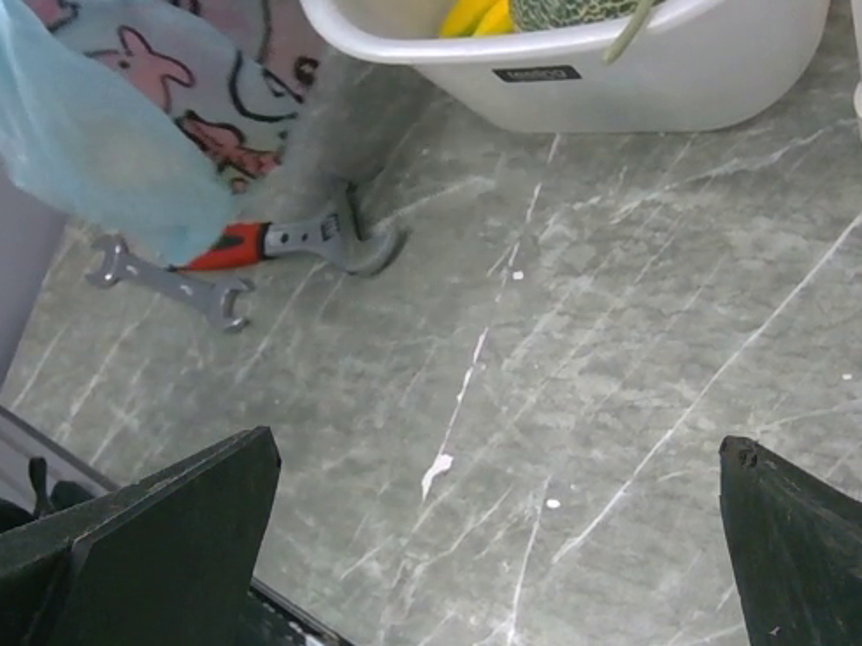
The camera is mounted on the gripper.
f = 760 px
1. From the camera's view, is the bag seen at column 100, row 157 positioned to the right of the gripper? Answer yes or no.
No
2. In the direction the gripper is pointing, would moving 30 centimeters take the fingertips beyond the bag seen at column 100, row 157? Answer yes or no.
Yes
